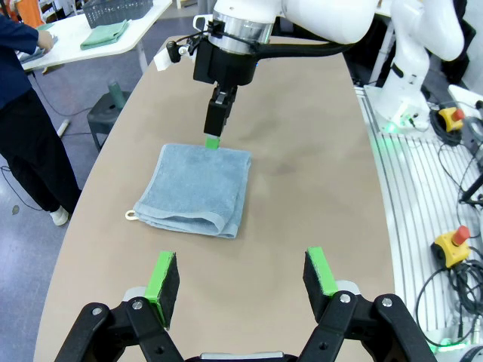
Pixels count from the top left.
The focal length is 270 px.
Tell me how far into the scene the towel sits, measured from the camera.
Around 49.7 cm
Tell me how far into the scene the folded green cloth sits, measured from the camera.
Around 88.7 cm
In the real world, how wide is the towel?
Around 18.4 cm
